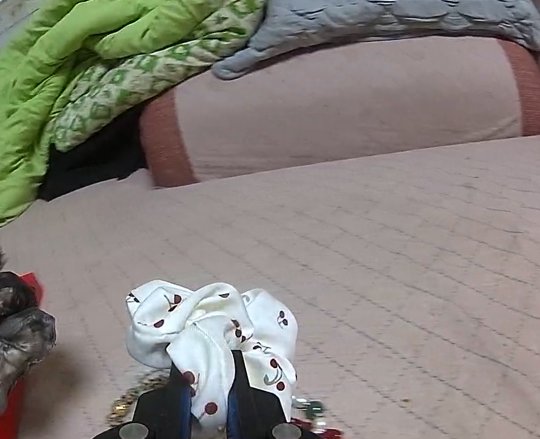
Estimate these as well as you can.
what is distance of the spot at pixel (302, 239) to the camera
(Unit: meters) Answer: around 0.395 meters
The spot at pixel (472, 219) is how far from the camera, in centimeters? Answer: around 36.7 centimeters
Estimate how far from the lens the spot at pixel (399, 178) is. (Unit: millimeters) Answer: around 481 millimeters
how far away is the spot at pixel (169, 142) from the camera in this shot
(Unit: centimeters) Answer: around 63.1 centimeters
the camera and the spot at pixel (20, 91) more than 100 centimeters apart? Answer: nope
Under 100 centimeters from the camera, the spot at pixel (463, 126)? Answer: yep
